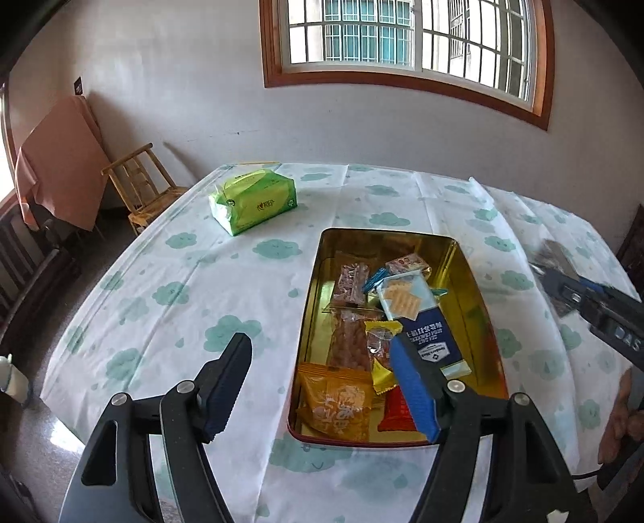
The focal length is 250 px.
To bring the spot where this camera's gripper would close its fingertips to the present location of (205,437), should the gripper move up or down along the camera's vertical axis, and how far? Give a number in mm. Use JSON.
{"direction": "down", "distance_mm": 17}

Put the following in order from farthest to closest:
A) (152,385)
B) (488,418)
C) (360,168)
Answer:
(360,168), (152,385), (488,418)

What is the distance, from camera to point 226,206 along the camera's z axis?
363 millimetres

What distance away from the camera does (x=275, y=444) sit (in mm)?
171

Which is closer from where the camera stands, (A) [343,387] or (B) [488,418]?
(B) [488,418]

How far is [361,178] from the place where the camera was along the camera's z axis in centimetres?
53.7

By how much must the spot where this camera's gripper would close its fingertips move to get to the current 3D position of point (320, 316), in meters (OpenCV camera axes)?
(0.000, 0.012, 0.135)

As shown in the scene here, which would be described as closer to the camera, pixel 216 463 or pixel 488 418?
pixel 488 418

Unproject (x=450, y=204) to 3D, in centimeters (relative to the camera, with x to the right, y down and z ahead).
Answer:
(26.9, -14.4, 45.0)

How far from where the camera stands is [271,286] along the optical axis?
30.4 cm

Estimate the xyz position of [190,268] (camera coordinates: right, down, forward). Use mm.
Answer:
(-193, -7, 331)

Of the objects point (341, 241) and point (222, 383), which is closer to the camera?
point (222, 383)

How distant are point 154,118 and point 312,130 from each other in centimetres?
109.9

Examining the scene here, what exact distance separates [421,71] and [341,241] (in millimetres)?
1236

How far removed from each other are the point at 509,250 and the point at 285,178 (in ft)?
1.376

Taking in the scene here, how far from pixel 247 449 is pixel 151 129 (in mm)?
1874

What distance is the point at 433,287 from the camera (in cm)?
29.6

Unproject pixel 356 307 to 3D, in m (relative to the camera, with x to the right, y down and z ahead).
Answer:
(0.036, 0.035, 0.247)

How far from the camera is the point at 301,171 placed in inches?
22.48

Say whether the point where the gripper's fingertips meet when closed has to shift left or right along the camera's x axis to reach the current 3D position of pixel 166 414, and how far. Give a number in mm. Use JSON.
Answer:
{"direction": "left", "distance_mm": 47}

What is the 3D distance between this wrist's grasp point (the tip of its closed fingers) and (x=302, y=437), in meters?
0.075

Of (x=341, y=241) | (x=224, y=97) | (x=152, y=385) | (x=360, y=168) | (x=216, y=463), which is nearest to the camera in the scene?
(x=216, y=463)

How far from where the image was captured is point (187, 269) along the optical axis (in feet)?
1.082

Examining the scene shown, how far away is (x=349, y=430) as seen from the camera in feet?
0.514

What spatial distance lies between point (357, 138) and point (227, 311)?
1147 mm

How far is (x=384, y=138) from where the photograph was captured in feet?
3.557

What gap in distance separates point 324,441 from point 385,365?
77mm
